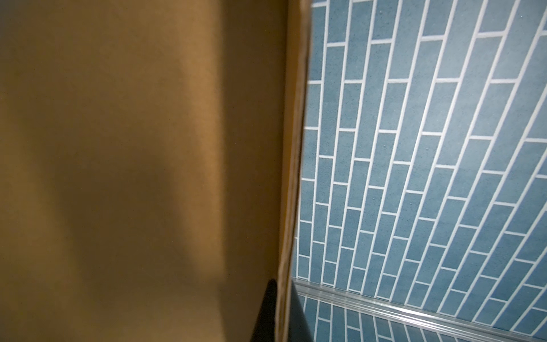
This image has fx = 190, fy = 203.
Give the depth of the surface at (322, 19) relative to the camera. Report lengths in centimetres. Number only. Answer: 37.8
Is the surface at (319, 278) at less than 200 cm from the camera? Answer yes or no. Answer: Yes.
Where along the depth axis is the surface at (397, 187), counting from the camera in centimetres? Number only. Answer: 45.4
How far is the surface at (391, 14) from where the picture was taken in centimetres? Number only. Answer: 34.6
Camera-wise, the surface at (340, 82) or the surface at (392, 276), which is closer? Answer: surface at (340, 82)
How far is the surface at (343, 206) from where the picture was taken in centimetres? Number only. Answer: 51.3
